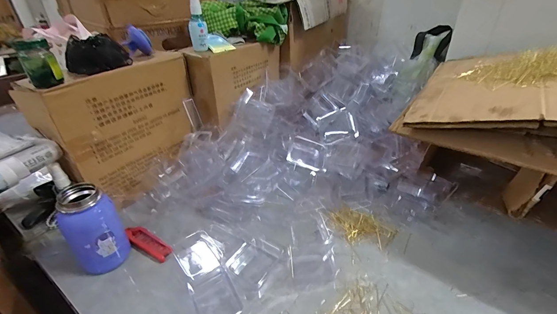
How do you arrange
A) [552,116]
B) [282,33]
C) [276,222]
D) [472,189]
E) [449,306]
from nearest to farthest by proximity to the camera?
[552,116], [449,306], [276,222], [472,189], [282,33]

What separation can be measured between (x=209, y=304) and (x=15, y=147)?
0.40 m

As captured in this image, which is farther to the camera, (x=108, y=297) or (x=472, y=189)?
(x=472, y=189)

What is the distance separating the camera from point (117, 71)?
514 mm

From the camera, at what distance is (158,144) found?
63.2 cm

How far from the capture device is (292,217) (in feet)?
1.82

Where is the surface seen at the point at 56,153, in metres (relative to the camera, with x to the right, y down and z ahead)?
(-0.384, -0.006, 0.483)

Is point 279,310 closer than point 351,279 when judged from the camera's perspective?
Yes

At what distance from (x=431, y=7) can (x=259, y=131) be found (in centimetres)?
64.8

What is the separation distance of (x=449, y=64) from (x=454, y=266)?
457 mm

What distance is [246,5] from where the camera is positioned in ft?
2.34

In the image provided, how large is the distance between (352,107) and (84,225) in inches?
23.26

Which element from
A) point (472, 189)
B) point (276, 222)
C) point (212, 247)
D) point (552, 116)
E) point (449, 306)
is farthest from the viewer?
point (472, 189)

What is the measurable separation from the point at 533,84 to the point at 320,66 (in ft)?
1.51

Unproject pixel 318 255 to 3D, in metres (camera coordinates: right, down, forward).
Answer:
(0.069, 0.171, 0.485)

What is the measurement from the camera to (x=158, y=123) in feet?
2.03

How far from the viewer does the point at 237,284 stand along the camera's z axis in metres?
0.43

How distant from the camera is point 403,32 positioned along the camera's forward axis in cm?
87.4

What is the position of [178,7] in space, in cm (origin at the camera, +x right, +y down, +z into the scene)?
(-29.4, -43.8, 81.7)

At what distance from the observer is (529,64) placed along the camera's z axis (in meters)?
0.49

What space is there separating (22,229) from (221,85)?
507 mm

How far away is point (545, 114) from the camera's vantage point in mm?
364

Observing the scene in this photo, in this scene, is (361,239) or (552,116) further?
(361,239)
